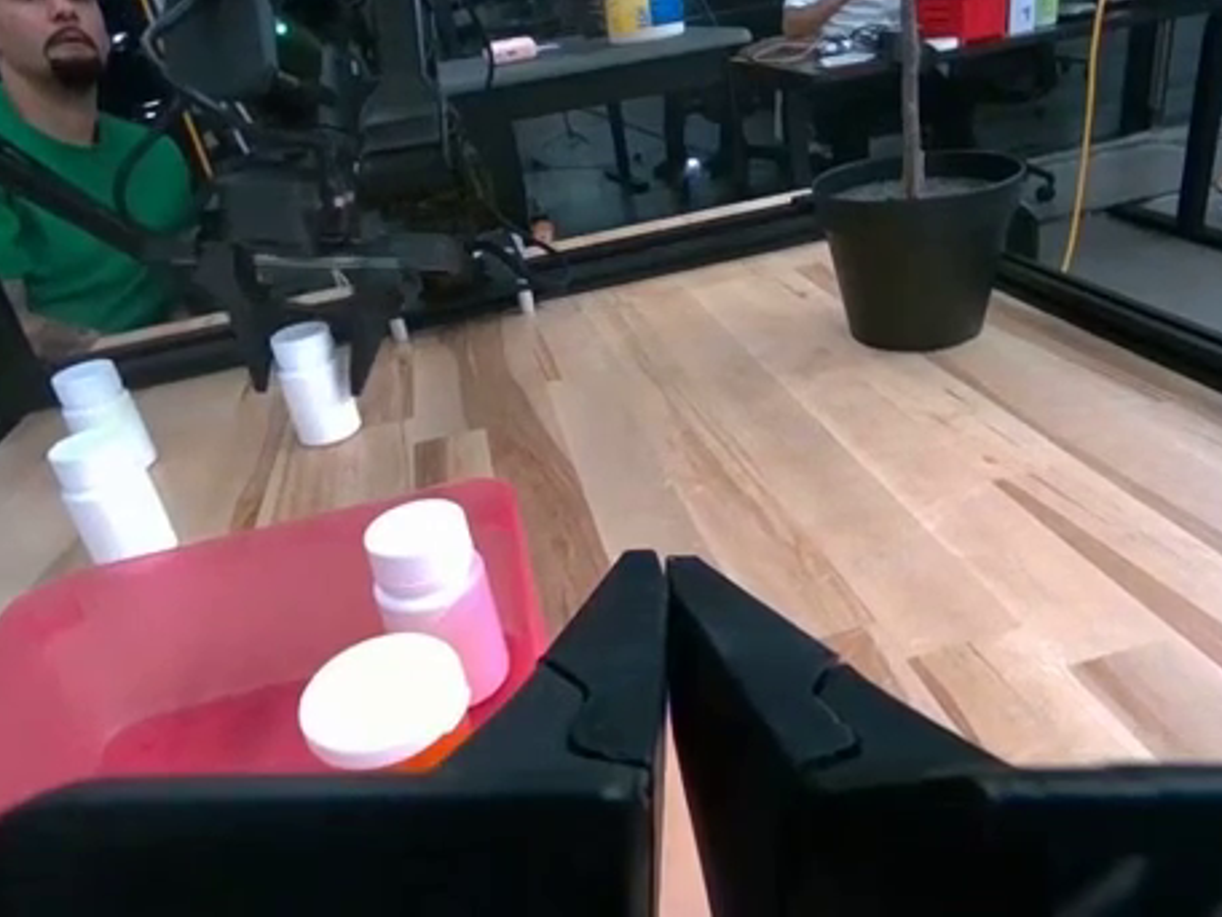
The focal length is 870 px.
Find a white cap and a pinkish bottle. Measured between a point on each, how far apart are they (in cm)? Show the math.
White cap: pixel (381, 706), depth ≈ 23.4 cm
Pinkish bottle: pixel (424, 559), depth ≈ 29.7 cm
Offset across the image ≈ 3.2 cm
Depth offset = 29.7 - 23.4 = 6.3 cm
Distance = √(offset across the image² + depth offset²) = √(3.2² + 6.3²) = 7.1 cm
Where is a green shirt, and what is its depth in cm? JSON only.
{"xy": [97, 290], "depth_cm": 132.8}
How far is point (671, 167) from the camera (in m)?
3.510
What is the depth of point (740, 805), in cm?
7.0
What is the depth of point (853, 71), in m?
2.695
